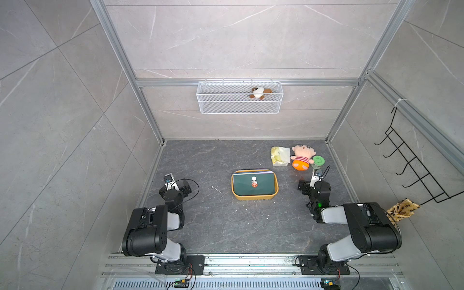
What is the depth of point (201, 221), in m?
0.873
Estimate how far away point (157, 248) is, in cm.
44.5
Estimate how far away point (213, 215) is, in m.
0.890
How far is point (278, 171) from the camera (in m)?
1.057
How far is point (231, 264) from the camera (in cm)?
76.4
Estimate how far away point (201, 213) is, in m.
0.898
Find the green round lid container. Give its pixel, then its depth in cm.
(319, 161), 104.9 cm
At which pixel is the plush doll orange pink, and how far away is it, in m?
(301, 160), 1.043 m
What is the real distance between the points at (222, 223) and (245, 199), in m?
0.171
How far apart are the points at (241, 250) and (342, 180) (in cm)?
72.4
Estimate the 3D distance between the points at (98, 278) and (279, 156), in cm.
103.0
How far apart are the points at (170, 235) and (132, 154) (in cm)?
47.0
